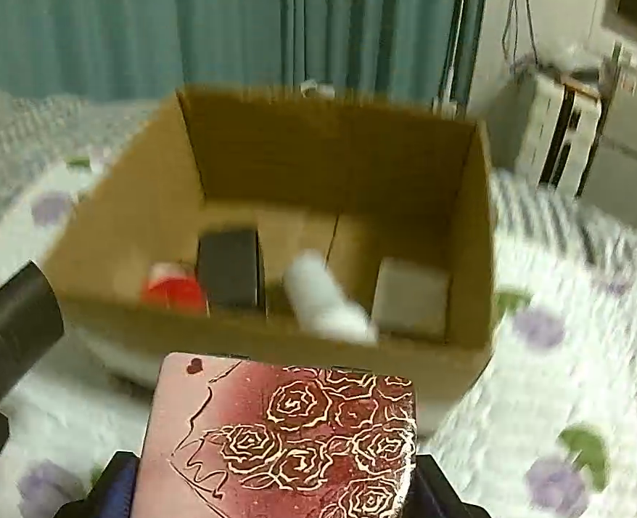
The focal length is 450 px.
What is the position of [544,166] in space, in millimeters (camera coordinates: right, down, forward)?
(848, -376, 1518)

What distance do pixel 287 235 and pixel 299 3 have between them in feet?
6.617

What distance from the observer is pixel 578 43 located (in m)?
1.532

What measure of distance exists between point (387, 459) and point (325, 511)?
21 millimetres

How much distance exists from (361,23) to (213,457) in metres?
2.211

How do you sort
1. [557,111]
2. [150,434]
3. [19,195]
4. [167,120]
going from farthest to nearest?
[557,111]
[19,195]
[167,120]
[150,434]

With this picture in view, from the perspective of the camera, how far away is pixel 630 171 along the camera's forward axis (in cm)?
138.0

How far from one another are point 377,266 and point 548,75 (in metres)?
1.557

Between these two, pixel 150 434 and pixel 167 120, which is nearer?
pixel 150 434

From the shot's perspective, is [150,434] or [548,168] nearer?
[150,434]

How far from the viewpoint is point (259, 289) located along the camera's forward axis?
28.1cm

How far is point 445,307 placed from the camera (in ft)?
0.949

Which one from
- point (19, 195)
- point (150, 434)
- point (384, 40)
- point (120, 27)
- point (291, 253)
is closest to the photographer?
point (150, 434)

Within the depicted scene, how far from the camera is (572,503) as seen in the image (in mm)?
216

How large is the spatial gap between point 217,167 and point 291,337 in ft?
0.731

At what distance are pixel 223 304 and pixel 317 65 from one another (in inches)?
84.11

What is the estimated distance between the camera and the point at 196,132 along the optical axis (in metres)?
0.336

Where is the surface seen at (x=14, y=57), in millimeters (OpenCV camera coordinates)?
(-747, -567, 877)

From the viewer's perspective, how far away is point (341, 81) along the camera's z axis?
7.096ft

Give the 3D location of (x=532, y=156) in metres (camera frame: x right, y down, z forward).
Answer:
(0.802, -0.410, 1.523)

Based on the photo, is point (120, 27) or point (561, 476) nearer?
point (561, 476)

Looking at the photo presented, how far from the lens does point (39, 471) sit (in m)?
0.208

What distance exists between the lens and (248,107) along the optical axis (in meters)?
0.315
